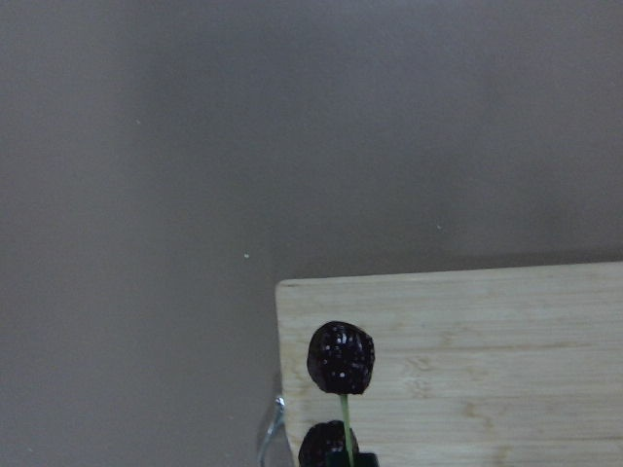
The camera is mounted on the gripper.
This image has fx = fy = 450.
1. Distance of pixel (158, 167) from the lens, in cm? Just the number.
27.0
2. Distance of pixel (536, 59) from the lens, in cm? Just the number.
24.7
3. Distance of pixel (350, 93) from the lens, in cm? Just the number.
25.8
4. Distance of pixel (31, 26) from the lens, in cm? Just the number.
27.7
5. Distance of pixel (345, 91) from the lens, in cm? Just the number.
25.8
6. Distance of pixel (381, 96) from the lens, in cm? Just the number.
25.6
